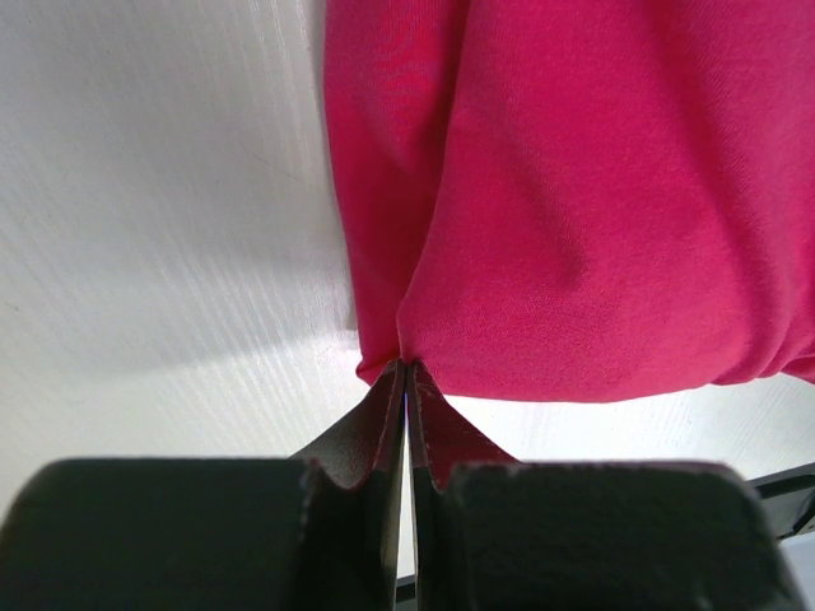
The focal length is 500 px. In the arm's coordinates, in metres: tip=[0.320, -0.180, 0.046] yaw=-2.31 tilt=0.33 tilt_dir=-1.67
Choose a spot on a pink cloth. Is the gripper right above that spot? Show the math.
Pink cloth: pixel (576, 178)
Where the gripper would land: (399, 350)
Error right in the image ≈ 0.035 m
Error up in the image ≈ 0.063 m
Image right, in the arm's axes = (cos(yaw), sin(yaw)) = (cos(-2.31), sin(-2.31)) = (-0.674, -0.739)
Image up, in the arm's axes = (-sin(yaw), cos(yaw)) = (0.739, -0.674)
Move = error right × image right + error up × image up = 0.035 × (-0.674, -0.739) + 0.063 × (0.739, -0.674) = (0.023, -0.068) m
New position = tip + move = (0.320, -0.180) + (0.023, -0.068) = (0.343, -0.248) m
Distance to move = √(0.023² + (-0.068)²) = 0.072 m
Lined up (within 0.02 m)? 0.072 ≥ 0.02, so no
